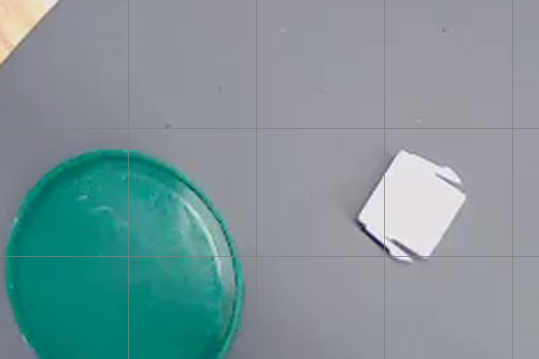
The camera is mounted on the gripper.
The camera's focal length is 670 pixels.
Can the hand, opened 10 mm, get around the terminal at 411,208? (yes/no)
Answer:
no
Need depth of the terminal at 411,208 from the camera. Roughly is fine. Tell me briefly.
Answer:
Measured from the camera, the terminal at 411,208 is 197 mm away.
